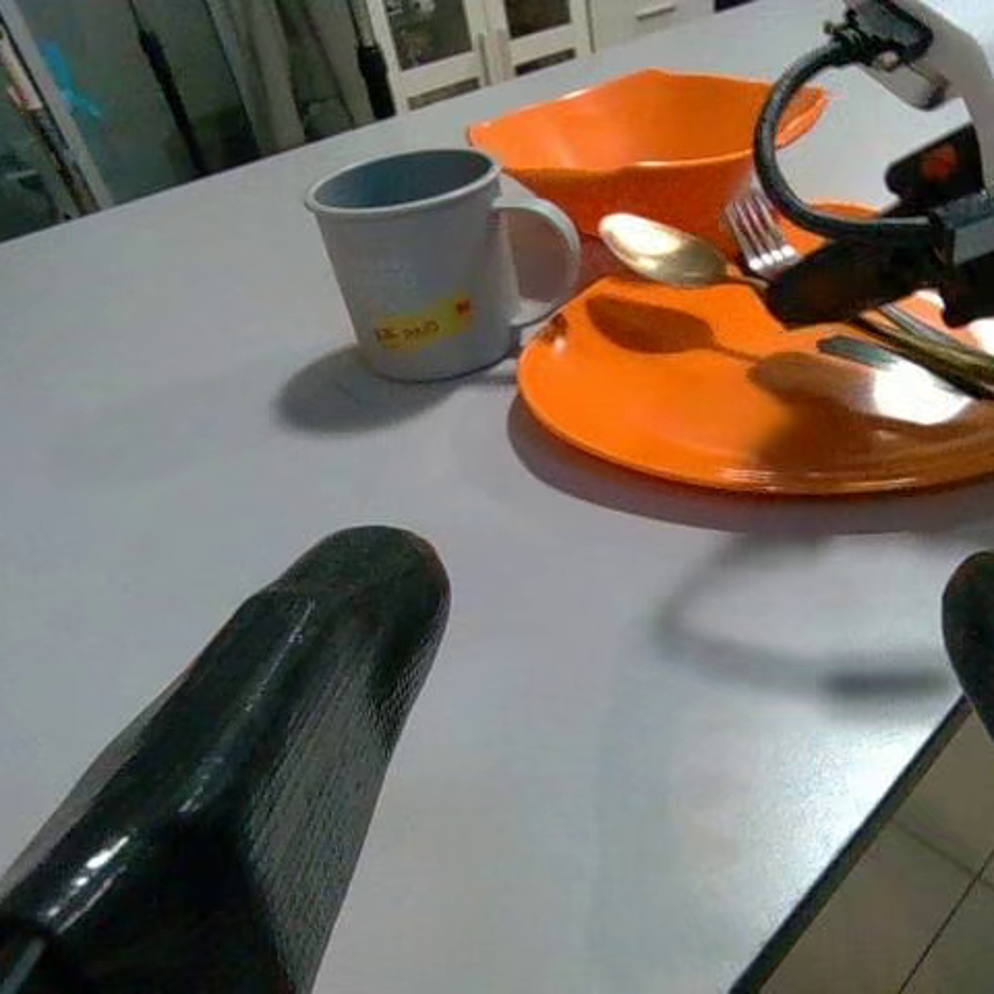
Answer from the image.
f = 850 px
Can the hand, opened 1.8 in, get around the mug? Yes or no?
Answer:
No
